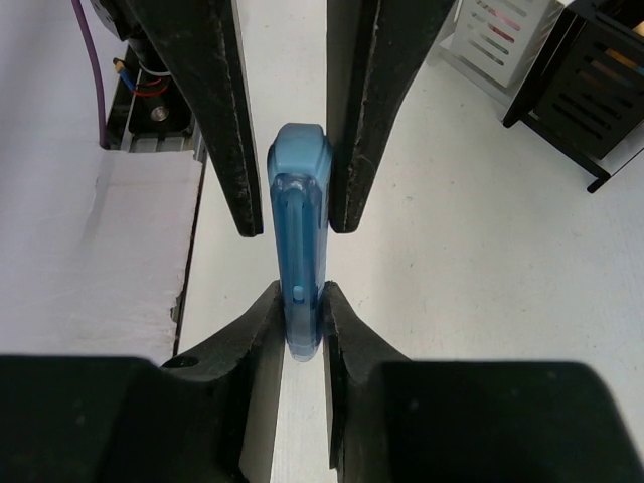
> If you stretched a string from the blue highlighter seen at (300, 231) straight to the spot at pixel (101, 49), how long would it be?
The straight-line distance between the blue highlighter seen at (300, 231) and the spot at pixel (101, 49) is 528 millimetres.
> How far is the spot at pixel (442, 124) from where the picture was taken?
From the lens, the spot at pixel (442, 124) is about 403 millimetres away.
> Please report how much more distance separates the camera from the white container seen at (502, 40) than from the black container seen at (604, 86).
The difference in camera distance, the white container seen at (502, 40) minus the black container seen at (604, 86), is 51 millimetres.
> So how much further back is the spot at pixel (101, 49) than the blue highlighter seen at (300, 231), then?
From the camera, the spot at pixel (101, 49) is more distant than the blue highlighter seen at (300, 231) by 387 millimetres.
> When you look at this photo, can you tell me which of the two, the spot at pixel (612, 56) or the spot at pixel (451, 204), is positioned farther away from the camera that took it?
Between the spot at pixel (612, 56) and the spot at pixel (451, 204), the more distant from the lens is the spot at pixel (451, 204).
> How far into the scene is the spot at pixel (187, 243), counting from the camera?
The spot at pixel (187, 243) lies at roughly 369 millimetres from the camera.
